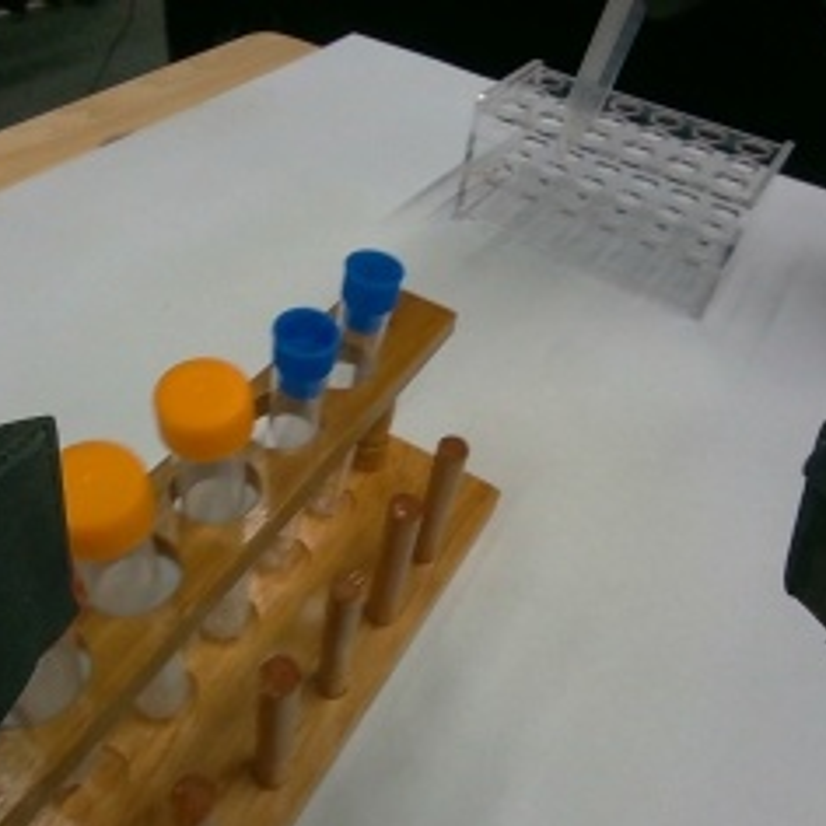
Width of the orange-capped tube located at [204, 393] please.
Options: 35 millimeters | 17 millimeters
17 millimeters
How far back from the lens is the orange-capped tube located at [204, 393]?
Options: 159 millimeters | 313 millimeters | 1212 millimeters | 616 millimeters
159 millimeters
